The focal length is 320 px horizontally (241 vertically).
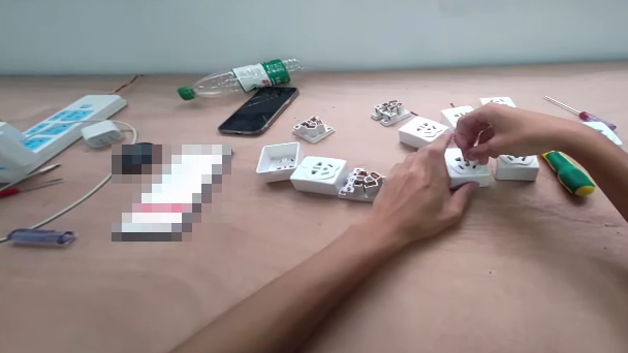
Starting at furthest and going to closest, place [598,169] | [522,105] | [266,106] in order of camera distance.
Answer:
[266,106]
[522,105]
[598,169]

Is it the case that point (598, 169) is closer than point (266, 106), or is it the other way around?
point (598, 169)

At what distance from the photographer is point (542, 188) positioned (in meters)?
0.350

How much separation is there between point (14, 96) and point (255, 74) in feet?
1.779

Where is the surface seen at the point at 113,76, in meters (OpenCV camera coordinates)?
(-0.453, -0.309, 0.826)

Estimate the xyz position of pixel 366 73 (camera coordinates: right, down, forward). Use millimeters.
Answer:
(103, -283, 645)

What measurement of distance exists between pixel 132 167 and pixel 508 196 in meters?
0.508

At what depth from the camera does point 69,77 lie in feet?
2.867

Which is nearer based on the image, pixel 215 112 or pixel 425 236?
pixel 425 236

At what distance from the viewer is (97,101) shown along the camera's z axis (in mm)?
676

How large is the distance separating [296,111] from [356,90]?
123mm

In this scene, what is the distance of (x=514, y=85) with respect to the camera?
49.7 cm

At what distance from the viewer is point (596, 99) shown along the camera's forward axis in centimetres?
41.8

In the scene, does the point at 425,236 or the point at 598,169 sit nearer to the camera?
the point at 598,169

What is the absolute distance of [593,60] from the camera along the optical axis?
50.8 centimetres

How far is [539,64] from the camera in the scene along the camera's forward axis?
1.808 ft

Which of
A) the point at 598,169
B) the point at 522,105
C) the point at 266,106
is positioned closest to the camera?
the point at 598,169

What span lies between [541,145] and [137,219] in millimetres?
455

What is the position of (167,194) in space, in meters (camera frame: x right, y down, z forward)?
(-0.168, 0.020, 0.466)

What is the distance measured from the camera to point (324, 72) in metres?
0.682

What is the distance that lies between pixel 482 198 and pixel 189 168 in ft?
1.204

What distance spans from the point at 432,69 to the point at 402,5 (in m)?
0.186

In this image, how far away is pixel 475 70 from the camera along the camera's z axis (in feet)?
1.882
